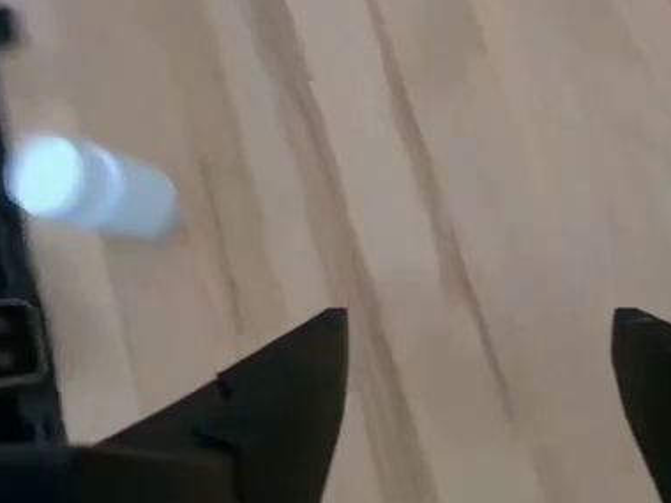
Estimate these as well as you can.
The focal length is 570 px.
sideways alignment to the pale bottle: Left 16.0 centimeters
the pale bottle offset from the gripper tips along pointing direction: 14.5 centimeters
